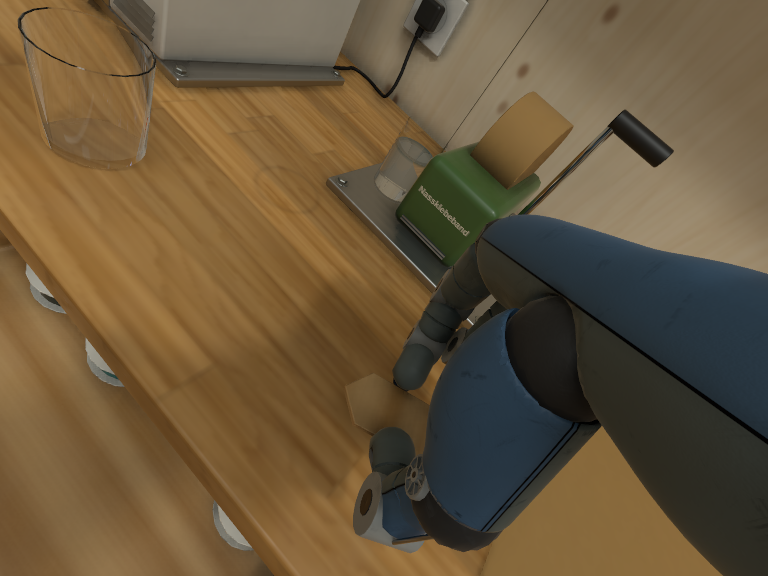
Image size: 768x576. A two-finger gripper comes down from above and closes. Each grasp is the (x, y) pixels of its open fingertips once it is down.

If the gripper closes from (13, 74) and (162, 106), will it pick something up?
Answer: Yes

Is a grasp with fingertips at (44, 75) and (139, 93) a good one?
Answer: No

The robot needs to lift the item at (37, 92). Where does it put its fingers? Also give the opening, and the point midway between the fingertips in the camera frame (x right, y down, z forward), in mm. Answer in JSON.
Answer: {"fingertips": [[14, 62], [160, 95]], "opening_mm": 90, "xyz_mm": [-226, -162, 297]}

